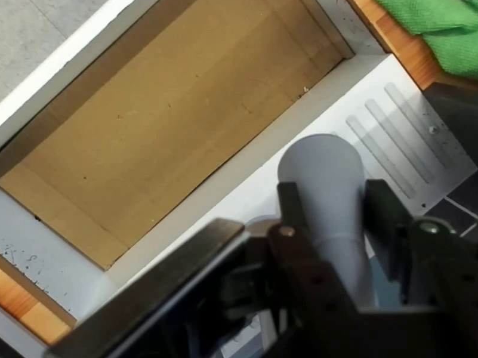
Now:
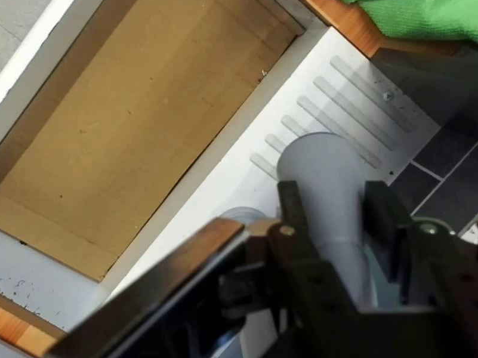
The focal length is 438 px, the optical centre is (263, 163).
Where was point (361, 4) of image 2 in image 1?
[426, 37]
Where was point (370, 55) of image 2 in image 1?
[423, 87]
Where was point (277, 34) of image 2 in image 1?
[326, 54]
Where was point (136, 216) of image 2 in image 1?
[156, 210]
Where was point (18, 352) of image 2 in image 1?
[21, 327]
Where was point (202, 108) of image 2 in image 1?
[240, 113]
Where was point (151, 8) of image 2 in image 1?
[210, 8]
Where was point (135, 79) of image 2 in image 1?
[181, 73]
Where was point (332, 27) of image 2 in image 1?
[392, 54]
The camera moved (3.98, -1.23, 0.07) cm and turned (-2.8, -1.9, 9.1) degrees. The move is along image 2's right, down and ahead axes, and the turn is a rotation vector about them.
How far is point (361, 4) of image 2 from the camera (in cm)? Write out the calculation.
Same point in image 1: (426, 37)
Lens distortion: small
Without the rotation = (426, 37) rotated by (2.8, 1.9, -9.1) degrees = (421, -14)
Disparity in x = 421 - 361 = 60 px
Pixels from centre = 421 - 263 = 158 px
Depth = (focal length * move right - pixels from centre * move ahead) / disparity = (438 * 3.98 - 158 * 0.07) / 60 = (1743.24 - 11.06) / 60 = 1732.18 / 60 = 28.9 cm
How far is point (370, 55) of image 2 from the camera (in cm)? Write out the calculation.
Same point in image 1: (423, 87)
Lens distortion: small
Without the rotation = (423, 87) rotated by (2.8, 1.9, -9.1) degrees = (425, 38)
Disparity in x = 425 - 370 = 55 px
Pixels from centre = 425 - 263 = 162 px
Depth = (focal length * move right - pixels from centre * move ahead) / disparity = (438 * 3.98 - 162 * 0.07) / 55 = (1743.24 - 11.34) / 55 = 1731.9 / 55 = 31.5 cm
